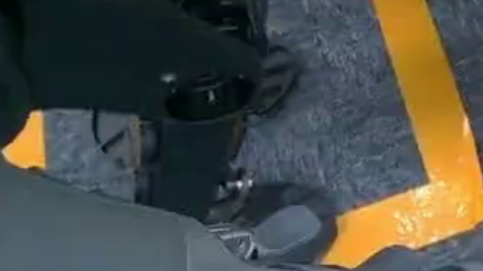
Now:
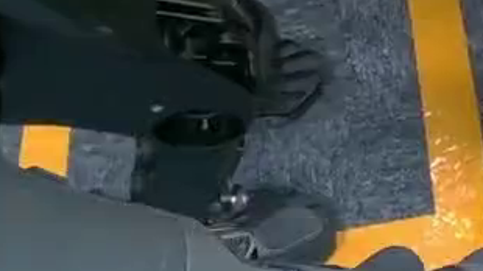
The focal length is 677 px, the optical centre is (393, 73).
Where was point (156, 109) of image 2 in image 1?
[168, 79]
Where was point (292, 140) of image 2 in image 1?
[275, 136]
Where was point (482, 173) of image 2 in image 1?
[467, 137]
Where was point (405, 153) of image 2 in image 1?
[390, 130]
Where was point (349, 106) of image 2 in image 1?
[327, 94]
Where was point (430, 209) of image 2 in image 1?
[424, 180]
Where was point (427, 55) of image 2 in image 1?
[395, 33]
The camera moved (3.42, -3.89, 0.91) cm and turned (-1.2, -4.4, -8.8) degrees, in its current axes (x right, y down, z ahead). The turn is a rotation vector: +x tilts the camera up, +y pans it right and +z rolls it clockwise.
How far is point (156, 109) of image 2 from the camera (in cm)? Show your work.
Same point in image 1: (168, 79)
Lens distortion: small
With the camera's turn undone = (168, 79) rotated by (1.2, 4.4, 8.8) degrees = (227, 35)
Shift in y = 35 - 109 = -74 px
Pixels from centre = 35 - 73 = -38 px
Depth = (focal length · move down - pixels from centre · move ahead) / shift = (677 · (-3.89) - (-38) · 0.91) / (-74) = (-2633.53 - (-34.58)) / (-74) = -2598.95 / (-74) = 35.1 cm
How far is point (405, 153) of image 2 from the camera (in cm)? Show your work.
Same point in image 1: (390, 130)
Lens distortion: small
With the camera's turn undone = (390, 130) rotated by (1.2, 4.4, 8.8) degrees = (434, 119)
Shift in y = 119 - 153 = -34 px
Pixels from centre = 119 - 73 = 46 px
Depth = (focal length · move down - pixels from centre · move ahead) / shift = (677 · (-3.89) - 46 · 0.91) / (-34) = (-2633.53 - 41.86) / (-34) = -2675.39 / (-34) = 78.7 cm
